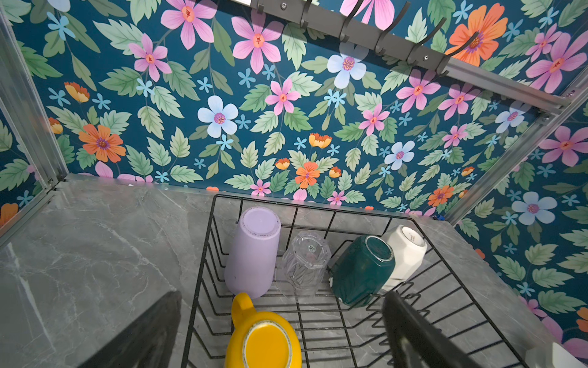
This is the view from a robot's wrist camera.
> If the yellow mug at pixel (264,344) and the teal mug at pixel (362,270) were slid sideways until both sat on one line of sight from the camera, which would be hidden behind the other, the yellow mug at pixel (264,344) or the teal mug at pixel (362,270)?
The teal mug.
> Split the photo with one vertical cut so the lilac tumbler and the teal mug at pixel (362,270) land in different parts: is the teal mug at pixel (362,270) in the right or left part?
Right.
> If the teal mug at pixel (362,270) were moved to the opposite side of the gripper, would it then be to the left of the gripper from the camera's view?
Yes.
> A robot ignoring depth compares the image sizes of the teal mug at pixel (362,270) and the yellow mug at pixel (264,344). Would it overestimate or underestimate the true size of the teal mug at pixel (362,270) relative to the yellow mug at pixel (264,344)?
Underestimate.
> Which way should the gripper move sideways to bump into the lilac tumbler, left or right, from the camera's view?
Left.
> If the image were displayed upside down on a monitor, which of the yellow mug at pixel (264,344) or the lilac tumbler would a viewer see further up the screen?
The yellow mug.
